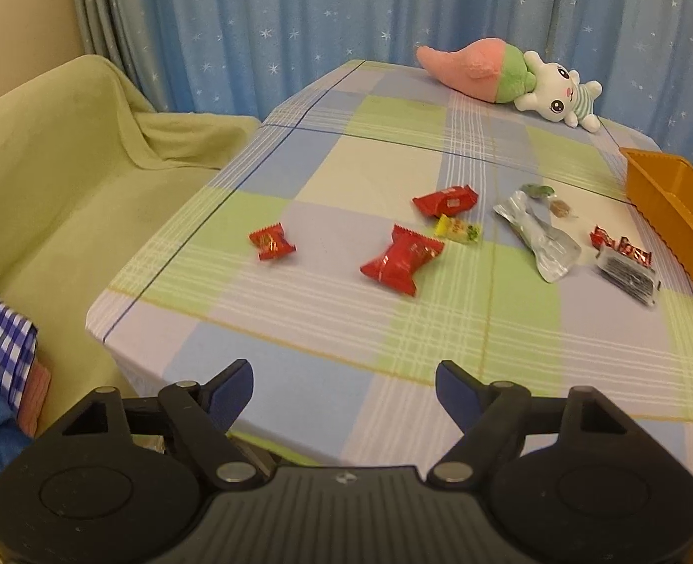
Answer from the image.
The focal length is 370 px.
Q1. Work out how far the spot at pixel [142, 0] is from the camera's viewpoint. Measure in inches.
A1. Approximately 31.8 inches.

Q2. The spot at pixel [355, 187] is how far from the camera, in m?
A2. Approximately 0.424 metres.

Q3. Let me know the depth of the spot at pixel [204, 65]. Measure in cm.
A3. Approximately 99.3 centimetres.

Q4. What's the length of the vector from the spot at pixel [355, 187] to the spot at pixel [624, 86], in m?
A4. Approximately 0.798 metres.

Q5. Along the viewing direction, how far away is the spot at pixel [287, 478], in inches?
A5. Approximately 2.3 inches.

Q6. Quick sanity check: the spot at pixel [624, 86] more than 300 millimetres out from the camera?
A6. Yes.

